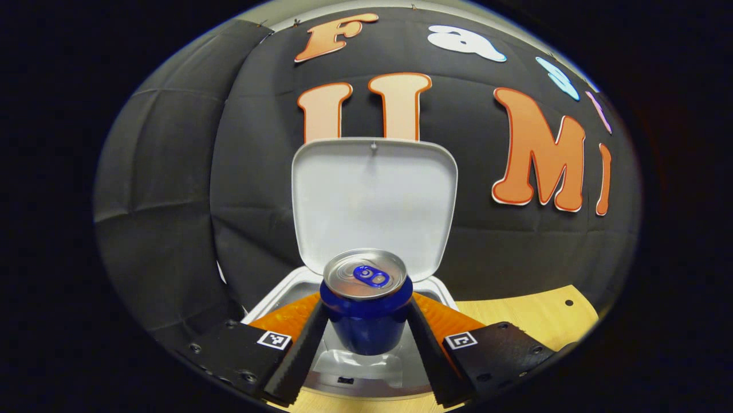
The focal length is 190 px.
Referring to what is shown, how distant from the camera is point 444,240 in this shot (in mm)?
236

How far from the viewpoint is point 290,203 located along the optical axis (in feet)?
1.564

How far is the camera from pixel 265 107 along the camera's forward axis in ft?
1.384

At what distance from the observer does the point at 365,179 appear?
0.221m

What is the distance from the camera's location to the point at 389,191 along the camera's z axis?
224mm

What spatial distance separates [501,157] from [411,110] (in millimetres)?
231

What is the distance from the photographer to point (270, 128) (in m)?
0.436

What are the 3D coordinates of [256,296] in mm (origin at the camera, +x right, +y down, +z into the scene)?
(-429, 386, 552)

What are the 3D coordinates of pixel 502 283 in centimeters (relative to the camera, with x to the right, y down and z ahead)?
(42.6, 26.2, 41.1)

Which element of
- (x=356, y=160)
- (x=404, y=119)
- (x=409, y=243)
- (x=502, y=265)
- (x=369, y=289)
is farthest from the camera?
(x=502, y=265)

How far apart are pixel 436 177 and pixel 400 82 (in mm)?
303

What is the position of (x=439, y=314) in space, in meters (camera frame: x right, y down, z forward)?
(0.048, 0.077, 0.094)

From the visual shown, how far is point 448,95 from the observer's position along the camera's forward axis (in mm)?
303

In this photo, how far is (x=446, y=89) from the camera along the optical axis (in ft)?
0.982

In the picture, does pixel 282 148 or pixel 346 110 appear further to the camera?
pixel 282 148

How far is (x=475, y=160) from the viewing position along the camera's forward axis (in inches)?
13.02

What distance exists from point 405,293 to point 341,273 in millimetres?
43

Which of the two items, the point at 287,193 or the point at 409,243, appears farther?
the point at 287,193

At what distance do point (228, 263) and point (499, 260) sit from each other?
0.886 meters

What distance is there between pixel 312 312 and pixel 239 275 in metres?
0.643

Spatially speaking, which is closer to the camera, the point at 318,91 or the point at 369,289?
the point at 369,289

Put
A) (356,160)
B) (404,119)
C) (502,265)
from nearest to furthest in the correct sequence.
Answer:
(356,160) < (404,119) < (502,265)

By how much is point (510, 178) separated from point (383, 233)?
1.078 ft
